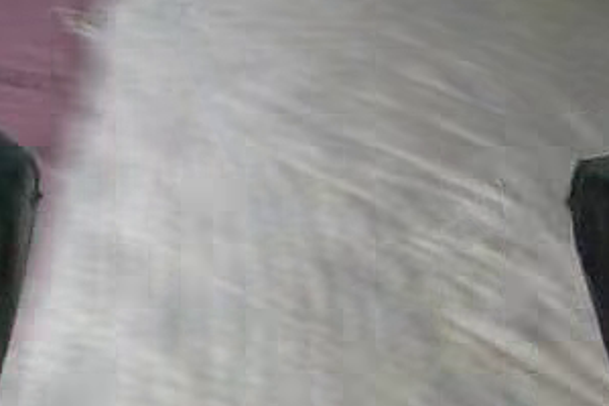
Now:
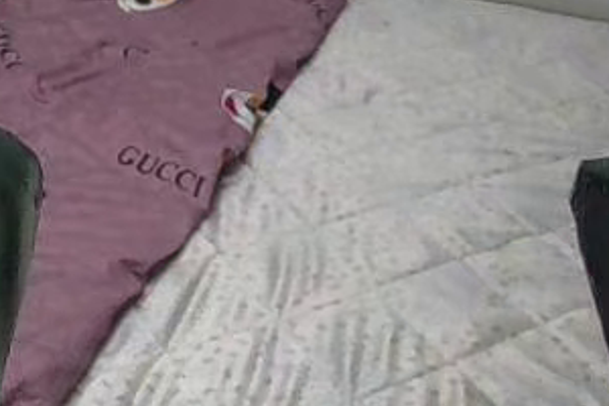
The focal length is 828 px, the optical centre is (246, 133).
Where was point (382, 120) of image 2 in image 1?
[196, 25]
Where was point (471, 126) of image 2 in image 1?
[268, 22]
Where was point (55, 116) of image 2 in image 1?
out of view
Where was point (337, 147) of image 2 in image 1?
[169, 49]
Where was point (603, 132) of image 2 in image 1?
[365, 16]
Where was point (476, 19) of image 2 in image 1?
out of view
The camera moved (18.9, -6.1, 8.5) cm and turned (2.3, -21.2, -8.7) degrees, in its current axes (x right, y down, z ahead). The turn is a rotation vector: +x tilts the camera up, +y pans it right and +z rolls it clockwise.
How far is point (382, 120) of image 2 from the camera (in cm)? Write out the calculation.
Match in image 1: (196, 25)
Lens distortion: small
With the camera's turn undone = (196, 25) rotated by (-2.3, 21.2, 8.7) degrees = (525, 72)
Shift in x = 525 - 382 = 143 px
Pixels from centre = 525 - 246 = 279 px
Depth = (focal length × move right - pixels from centre × move ahead) / shift = (828 × 18.9 - 279 × 8.5) / 143 = (15649.2 - 2371.5) / 143 = 13277.7 / 143 = 92.9 cm
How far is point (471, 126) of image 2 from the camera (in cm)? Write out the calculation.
Match in image 1: (268, 22)
Lens distortion: small
With the camera's turn undone = (268, 22) rotated by (-2.3, 21.2, 8.7) degrees = (607, 77)
Shift in x = 607 - 471 = 136 px
Pixels from centre = 607 - 246 = 361 px
Depth = (focal length × move right - pixels from centre × move ahead) / shift = (828 × 18.9 - 361 × 8.5) / 136 = (15649.2 - 3068.5) / 136 = 12580.7 / 136 = 92.5 cm
